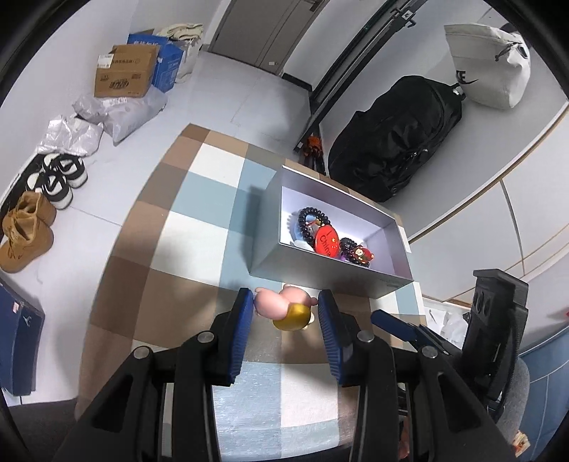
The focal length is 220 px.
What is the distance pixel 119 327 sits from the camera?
0.124 meters

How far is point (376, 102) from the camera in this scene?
0.500 metres

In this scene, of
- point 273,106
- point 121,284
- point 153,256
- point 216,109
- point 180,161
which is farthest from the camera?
point 273,106

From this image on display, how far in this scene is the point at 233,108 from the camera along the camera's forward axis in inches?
44.11

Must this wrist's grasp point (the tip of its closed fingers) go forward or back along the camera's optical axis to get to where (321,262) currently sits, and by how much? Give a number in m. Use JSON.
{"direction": "forward", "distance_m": 0.051}

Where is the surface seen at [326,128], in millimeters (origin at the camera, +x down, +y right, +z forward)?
(-708, 269, 1220)

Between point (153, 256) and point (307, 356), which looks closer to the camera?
point (153, 256)

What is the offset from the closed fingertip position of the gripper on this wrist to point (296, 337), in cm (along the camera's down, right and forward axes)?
(5.5, 1.3, 6.4)

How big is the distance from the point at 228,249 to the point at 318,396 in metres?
0.168

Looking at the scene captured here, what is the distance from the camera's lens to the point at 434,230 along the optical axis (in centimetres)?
47.0

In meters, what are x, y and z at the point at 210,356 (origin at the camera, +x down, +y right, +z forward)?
(0.042, -0.027, 0.070)

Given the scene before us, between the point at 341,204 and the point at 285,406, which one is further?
the point at 341,204

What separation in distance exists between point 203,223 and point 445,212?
1.663 ft

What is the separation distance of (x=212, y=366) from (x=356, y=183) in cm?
58.2

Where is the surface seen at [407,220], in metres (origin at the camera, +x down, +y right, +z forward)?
(-0.060, 0.331, 0.522)

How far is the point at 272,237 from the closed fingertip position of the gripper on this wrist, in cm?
5.9

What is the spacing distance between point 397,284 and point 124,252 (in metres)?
0.284

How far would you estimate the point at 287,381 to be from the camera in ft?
0.548

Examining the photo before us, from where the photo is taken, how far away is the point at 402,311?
0.285 m

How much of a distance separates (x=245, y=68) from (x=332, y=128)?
1.297 metres

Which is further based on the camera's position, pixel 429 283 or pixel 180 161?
pixel 429 283

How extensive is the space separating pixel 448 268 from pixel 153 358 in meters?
0.884

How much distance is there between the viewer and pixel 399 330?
19.9 cm

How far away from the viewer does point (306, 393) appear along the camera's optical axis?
0.167 meters

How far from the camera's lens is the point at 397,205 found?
56.8 centimetres

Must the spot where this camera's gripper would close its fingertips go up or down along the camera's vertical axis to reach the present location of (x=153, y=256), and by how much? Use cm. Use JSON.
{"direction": "up", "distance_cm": 2.2}

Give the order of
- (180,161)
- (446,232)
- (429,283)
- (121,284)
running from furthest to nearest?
1. (429,283)
2. (446,232)
3. (180,161)
4. (121,284)
